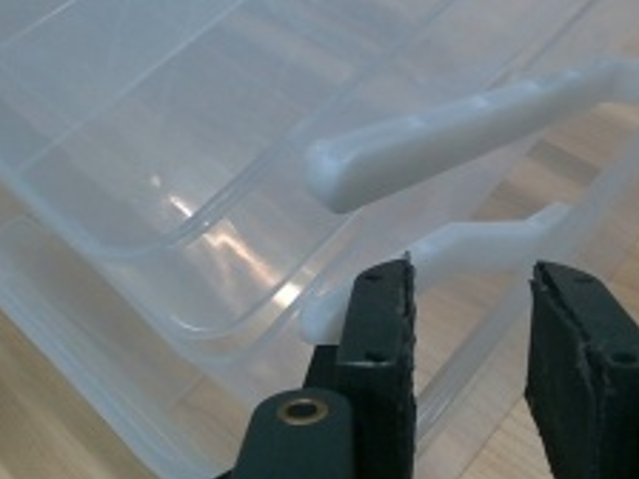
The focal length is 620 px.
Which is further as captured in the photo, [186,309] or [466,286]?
[186,309]

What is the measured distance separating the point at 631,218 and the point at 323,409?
0.621 feet

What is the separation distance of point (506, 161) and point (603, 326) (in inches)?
7.51

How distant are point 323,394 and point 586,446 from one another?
0.033 m

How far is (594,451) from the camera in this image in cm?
7.0

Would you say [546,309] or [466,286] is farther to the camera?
[466,286]

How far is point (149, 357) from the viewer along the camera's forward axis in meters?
0.244

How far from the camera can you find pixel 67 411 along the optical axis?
232 mm

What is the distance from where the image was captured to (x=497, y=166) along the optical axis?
0.257 meters

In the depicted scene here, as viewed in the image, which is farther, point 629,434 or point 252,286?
point 252,286

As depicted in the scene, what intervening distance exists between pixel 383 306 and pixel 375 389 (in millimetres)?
18

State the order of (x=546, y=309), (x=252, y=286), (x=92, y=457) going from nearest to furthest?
1. (x=546, y=309)
2. (x=92, y=457)
3. (x=252, y=286)

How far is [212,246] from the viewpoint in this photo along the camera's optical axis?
0.867 feet

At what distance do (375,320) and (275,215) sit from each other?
182 millimetres

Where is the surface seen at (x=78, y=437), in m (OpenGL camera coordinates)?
(-0.082, -0.069, -0.226)

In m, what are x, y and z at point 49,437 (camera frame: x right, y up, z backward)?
(-0.092, -0.069, -0.228)

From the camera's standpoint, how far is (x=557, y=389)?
3.28 inches

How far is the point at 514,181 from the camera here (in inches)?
9.97

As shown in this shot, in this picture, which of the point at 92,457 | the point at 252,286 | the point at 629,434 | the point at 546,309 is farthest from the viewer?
the point at 252,286

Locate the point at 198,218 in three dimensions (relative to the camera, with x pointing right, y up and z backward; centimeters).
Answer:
(-4.9, 0.9, -27.1)

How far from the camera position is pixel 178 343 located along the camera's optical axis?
0.803 ft

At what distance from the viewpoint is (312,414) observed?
0.071m
